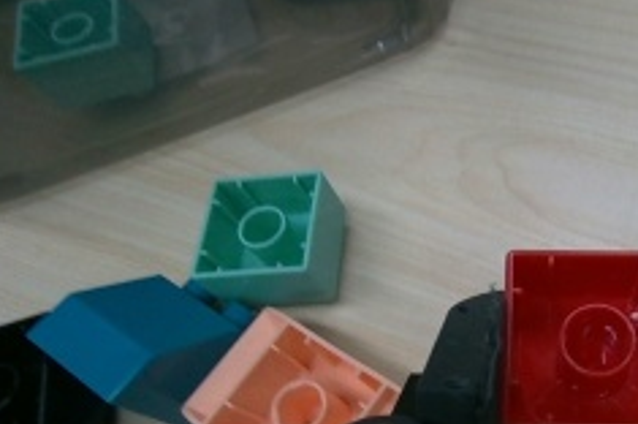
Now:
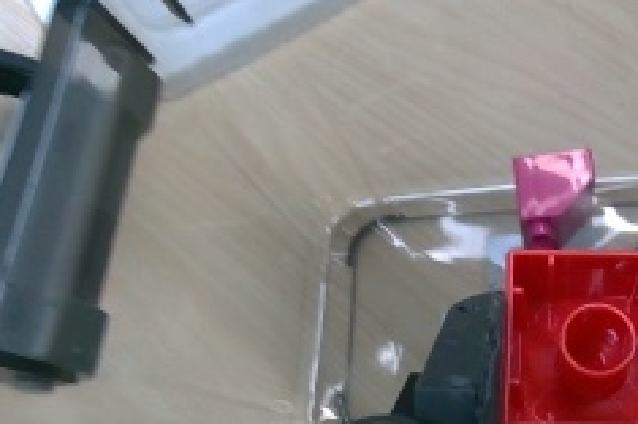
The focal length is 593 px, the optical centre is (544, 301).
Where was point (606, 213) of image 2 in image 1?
out of view
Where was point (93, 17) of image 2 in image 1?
out of view
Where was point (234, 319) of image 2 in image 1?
out of view
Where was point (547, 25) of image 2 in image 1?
out of view
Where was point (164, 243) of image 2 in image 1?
out of view
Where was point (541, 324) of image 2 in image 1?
moved
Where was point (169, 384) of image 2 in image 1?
out of view
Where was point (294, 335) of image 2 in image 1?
out of view
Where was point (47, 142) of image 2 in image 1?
out of view
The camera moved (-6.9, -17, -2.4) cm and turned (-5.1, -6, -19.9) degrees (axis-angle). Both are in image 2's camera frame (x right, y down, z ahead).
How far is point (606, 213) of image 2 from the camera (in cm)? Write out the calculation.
In image 1: out of view, so can't triangulate
Depth ~ 26.6 cm
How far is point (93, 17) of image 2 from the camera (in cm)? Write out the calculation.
In image 1: out of view, so can't triangulate
Depth ~ 15.2 cm
